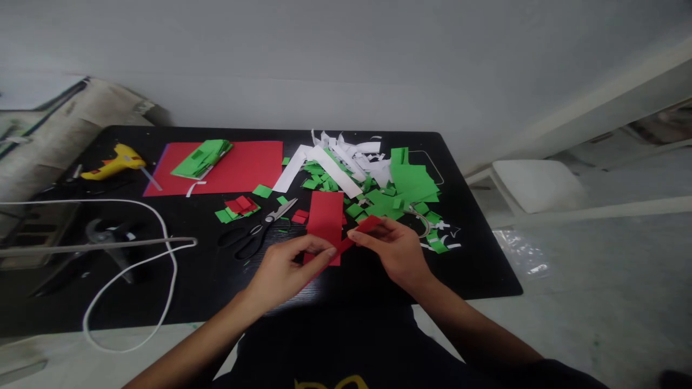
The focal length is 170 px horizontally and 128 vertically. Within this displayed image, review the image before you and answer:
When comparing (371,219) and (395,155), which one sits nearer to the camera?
(371,219)

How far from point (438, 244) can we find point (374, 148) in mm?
362

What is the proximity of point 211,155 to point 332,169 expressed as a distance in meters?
0.30

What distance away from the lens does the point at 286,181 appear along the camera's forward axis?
16.91 inches

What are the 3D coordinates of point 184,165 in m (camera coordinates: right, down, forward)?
(-0.368, -0.088, 0.412)

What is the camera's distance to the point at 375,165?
1.542ft

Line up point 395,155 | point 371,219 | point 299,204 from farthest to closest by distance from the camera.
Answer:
point 395,155 > point 299,204 > point 371,219

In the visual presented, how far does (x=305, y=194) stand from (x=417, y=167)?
12.30 inches

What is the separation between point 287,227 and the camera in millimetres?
373

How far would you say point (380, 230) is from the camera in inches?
10.71

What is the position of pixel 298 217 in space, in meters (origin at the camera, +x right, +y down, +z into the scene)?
(-0.089, 0.072, 0.386)

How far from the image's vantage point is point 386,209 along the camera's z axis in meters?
0.40

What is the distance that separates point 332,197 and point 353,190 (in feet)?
0.19

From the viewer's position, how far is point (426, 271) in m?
0.23

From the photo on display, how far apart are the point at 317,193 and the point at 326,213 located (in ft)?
0.24

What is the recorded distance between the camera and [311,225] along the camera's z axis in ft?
1.21

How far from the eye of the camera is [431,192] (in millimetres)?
434

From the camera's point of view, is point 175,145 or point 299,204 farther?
point 175,145

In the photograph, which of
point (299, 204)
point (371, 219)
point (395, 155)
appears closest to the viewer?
point (371, 219)

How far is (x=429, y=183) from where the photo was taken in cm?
44.2

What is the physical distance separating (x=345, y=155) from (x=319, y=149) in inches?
2.88

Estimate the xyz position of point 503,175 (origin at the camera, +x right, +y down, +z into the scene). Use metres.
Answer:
(0.862, -0.123, 0.895)
